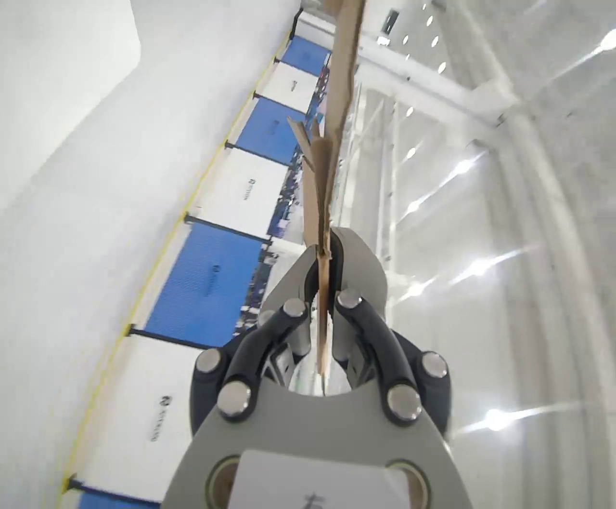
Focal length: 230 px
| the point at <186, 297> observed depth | 2.75 m. |
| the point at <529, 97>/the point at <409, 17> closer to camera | The point at <529, 97>. |
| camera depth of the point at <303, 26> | 4.71 m. |
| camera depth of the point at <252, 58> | 3.54 m. |
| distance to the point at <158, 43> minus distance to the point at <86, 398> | -0.32 m. |
